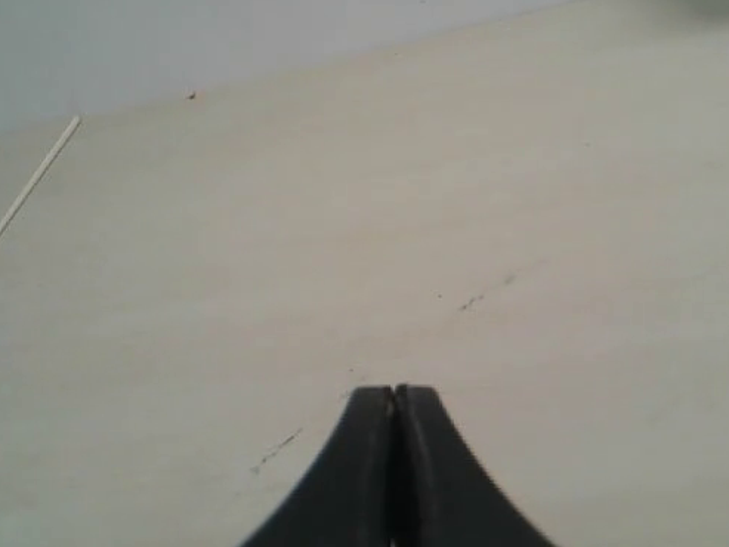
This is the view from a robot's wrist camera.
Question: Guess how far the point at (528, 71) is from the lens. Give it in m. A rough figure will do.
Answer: 0.54 meters

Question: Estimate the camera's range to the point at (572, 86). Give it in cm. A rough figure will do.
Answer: 51 centimeters

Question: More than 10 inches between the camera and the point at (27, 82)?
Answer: Yep

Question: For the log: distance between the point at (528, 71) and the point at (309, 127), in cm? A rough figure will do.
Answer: 17 centimeters

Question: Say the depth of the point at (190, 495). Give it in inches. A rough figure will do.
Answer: 13 inches

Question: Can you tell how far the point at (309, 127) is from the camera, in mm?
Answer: 564 millimeters

